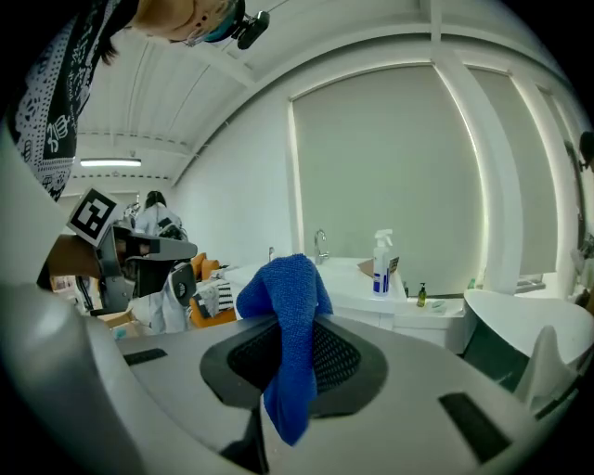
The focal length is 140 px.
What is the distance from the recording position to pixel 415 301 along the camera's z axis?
32.74 inches

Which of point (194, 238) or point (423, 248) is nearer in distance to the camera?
point (423, 248)

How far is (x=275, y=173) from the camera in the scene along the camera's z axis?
4.026 ft

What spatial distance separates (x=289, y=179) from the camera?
3.854 ft

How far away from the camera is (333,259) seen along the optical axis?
0.980m

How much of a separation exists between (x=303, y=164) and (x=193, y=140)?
2512mm

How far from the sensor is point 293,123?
3.983 ft

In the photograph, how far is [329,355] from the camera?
0.222 ft

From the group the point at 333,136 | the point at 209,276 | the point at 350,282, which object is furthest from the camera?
the point at 209,276

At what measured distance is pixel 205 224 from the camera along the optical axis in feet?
6.964

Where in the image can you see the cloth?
(286, 326)

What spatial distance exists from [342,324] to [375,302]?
0.431m

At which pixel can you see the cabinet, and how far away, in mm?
(348, 283), 599 mm

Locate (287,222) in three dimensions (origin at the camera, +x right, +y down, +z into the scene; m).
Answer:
(-0.081, -0.170, 1.196)

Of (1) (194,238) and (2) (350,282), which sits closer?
(2) (350,282)

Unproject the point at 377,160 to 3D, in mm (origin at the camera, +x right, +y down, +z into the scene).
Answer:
(618, -629, 896)

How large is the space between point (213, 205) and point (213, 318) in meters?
1.610

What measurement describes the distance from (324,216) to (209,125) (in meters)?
2.383

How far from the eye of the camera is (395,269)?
2.042 ft
